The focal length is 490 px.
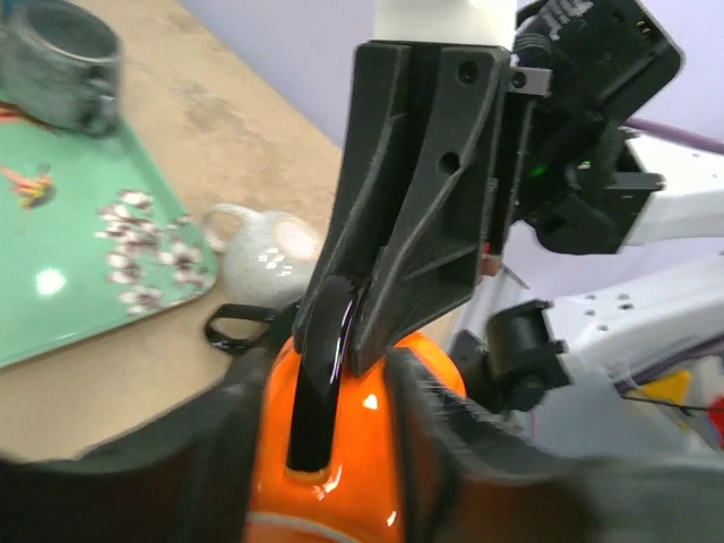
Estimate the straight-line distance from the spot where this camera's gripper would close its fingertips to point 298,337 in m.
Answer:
0.026

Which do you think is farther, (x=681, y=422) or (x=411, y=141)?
(x=681, y=422)

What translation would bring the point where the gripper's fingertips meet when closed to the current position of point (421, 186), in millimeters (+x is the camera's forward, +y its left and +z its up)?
(28, -29, 57)

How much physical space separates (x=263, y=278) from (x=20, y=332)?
0.585ft

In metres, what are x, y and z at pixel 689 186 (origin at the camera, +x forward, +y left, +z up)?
(0.291, -0.197, 0.051)

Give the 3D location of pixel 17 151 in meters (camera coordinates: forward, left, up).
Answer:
(0.422, 0.302, 0.105)

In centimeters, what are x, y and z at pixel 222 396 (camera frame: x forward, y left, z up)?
(10.4, 3.0, -2.7)

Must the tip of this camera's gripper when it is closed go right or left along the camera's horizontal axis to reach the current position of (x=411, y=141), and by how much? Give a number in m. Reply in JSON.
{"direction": "right", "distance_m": 0.028}

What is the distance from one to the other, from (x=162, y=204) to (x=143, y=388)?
189 mm

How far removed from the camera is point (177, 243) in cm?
46.1

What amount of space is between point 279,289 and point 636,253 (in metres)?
0.525

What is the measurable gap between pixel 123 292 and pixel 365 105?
303 mm

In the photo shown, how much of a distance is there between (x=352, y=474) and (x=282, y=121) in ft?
2.010

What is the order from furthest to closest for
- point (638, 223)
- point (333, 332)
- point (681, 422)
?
point (681, 422) → point (638, 223) → point (333, 332)

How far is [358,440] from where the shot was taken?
149 mm

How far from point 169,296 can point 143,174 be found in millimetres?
140

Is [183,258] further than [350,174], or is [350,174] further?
[183,258]

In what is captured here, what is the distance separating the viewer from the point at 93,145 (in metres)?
0.471

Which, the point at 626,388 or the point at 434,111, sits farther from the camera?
the point at 626,388

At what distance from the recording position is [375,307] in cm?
16.5

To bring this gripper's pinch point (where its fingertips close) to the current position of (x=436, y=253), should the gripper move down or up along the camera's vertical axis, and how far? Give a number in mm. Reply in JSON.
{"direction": "up", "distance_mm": 33}

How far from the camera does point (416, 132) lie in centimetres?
19.7

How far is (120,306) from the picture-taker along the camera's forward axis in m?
0.395

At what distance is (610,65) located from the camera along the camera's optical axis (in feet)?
0.745

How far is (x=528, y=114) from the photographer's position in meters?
0.194

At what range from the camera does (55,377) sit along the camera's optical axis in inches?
13.49

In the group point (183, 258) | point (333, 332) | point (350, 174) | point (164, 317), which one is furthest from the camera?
point (183, 258)
